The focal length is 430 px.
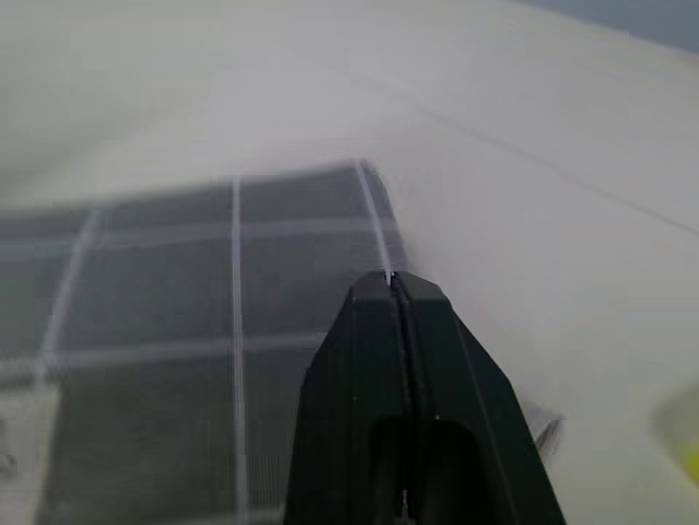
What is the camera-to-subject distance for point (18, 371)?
0.11m

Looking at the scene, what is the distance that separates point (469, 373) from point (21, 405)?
10.7 cm

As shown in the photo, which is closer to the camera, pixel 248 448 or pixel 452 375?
pixel 452 375

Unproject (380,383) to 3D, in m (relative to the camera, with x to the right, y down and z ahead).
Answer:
(0.005, 0.017, 0.062)

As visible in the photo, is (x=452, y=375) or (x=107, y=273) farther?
(x=107, y=273)

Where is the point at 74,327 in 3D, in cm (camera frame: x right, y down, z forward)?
(-7.3, 1.8, 11.6)

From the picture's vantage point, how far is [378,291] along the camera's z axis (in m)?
0.08

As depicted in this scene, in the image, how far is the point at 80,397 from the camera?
0.10m

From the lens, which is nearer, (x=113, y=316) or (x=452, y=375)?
(x=452, y=375)

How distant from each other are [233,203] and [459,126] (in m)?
0.17

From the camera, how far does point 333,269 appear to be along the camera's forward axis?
123 millimetres

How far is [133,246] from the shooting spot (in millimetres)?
133

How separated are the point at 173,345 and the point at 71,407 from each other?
27 millimetres

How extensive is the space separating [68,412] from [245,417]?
43 millimetres

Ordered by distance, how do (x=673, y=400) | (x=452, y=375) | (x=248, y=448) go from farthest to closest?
(x=673, y=400)
(x=248, y=448)
(x=452, y=375)

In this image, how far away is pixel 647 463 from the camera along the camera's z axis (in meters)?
0.12

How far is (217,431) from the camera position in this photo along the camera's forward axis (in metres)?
0.10

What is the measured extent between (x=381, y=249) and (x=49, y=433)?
0.311 ft

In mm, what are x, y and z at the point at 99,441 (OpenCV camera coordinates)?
(-56, 41, 98)

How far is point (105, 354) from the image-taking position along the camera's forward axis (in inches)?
4.33

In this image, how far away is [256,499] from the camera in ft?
0.29

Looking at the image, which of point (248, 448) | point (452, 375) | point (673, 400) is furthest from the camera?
point (673, 400)

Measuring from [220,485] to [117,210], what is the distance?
99mm
